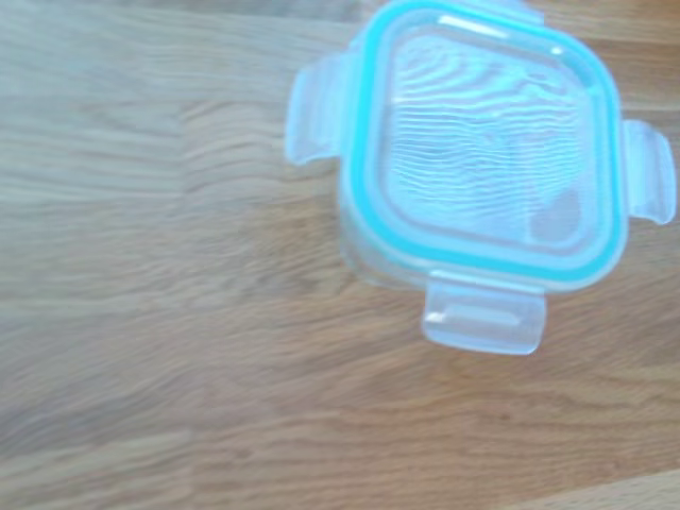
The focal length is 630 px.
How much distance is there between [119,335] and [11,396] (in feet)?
0.146

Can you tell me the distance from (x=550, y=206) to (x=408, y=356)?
9.2 cm

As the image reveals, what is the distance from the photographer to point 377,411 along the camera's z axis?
282 millimetres

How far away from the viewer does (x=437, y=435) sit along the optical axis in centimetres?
28.5

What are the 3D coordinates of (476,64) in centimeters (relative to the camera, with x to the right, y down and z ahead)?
(5.7, -8.7, 28.7)

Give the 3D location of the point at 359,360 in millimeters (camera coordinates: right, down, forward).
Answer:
(5, 46, 287)

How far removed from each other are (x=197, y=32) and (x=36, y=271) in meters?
0.143

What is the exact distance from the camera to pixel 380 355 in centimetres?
29.1

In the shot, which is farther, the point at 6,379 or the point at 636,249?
the point at 636,249

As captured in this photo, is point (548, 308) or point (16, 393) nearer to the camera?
point (16, 393)

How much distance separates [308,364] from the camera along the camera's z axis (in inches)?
11.03

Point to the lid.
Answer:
(488, 149)

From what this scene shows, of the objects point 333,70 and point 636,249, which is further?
point 636,249

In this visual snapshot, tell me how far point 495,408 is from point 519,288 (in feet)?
0.245

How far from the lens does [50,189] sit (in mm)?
274

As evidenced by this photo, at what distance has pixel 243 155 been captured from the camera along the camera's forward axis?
305 mm

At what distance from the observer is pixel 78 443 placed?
24.6cm

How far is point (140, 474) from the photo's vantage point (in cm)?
24.8
